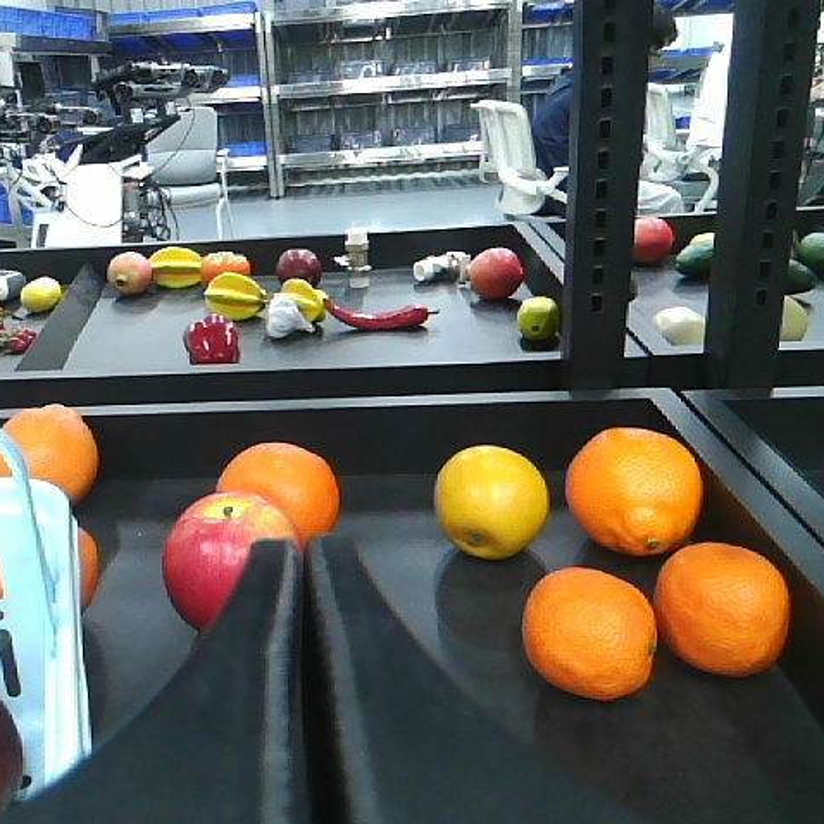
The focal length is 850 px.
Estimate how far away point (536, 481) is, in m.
0.637
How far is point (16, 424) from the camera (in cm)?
75.8
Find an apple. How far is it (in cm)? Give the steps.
Location: (207, 543)
Endpoints: (167, 591), (272, 504)
Size in the image = √((272 − 167)² + (591 − 504)²) = 136 px
Real size ≈ 9.0 cm
Distance = focal length × real size ÷ size in the image = 850 × 9.0 ÷ 136 = 56.2 cm
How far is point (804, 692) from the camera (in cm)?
49.4
